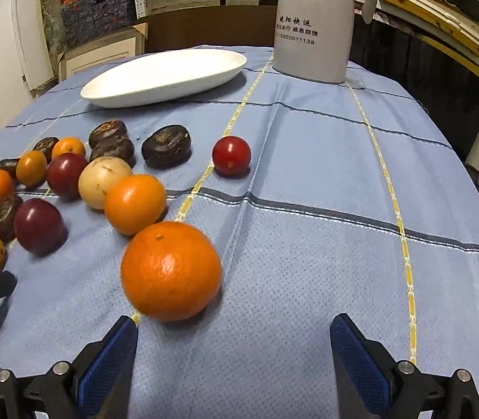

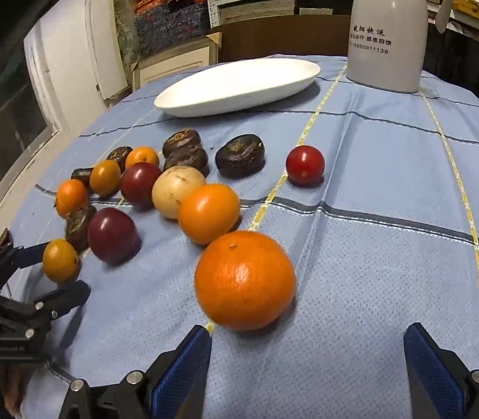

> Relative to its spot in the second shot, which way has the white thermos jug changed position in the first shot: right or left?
Left
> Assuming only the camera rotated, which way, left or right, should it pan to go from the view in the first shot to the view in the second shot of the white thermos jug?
Left
